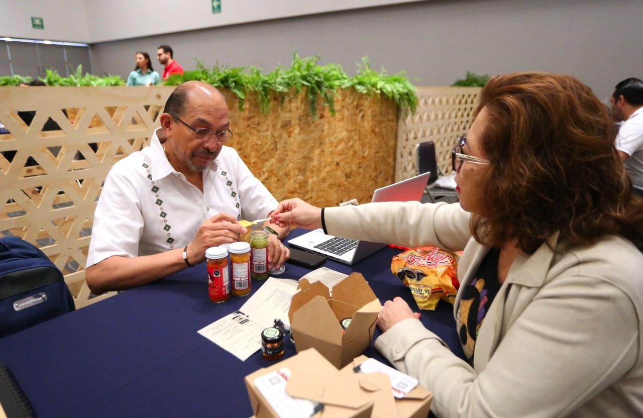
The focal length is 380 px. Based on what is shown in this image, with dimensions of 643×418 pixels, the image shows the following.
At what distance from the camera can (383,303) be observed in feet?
4.38

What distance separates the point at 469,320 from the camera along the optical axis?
3.60 feet

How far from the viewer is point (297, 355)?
766 mm

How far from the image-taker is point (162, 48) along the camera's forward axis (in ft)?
25.1

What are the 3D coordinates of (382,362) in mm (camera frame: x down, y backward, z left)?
(416, -1040, -165)

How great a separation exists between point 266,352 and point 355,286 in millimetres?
307

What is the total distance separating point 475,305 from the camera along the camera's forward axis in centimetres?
110

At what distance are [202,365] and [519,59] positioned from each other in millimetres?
6763

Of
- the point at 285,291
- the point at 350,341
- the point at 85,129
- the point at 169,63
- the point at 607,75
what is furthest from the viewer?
the point at 169,63

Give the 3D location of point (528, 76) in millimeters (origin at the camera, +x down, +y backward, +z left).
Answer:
(-310, -896, -484)

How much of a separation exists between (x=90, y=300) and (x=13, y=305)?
1760 millimetres

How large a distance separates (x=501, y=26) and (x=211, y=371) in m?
6.89

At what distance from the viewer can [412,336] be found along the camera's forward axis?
1025mm

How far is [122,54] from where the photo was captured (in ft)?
39.8

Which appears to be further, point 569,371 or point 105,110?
point 105,110

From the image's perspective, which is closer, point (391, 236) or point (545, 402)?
point (545, 402)

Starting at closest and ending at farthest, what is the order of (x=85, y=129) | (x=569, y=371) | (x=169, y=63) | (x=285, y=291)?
(x=569, y=371), (x=285, y=291), (x=85, y=129), (x=169, y=63)

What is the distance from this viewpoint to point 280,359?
1033mm

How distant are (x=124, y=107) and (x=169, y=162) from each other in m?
1.09

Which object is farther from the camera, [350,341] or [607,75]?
[607,75]

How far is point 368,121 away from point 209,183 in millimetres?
2853

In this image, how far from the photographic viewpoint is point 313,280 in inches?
58.1

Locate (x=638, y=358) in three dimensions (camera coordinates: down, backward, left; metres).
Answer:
(0.31, -0.79, -0.65)
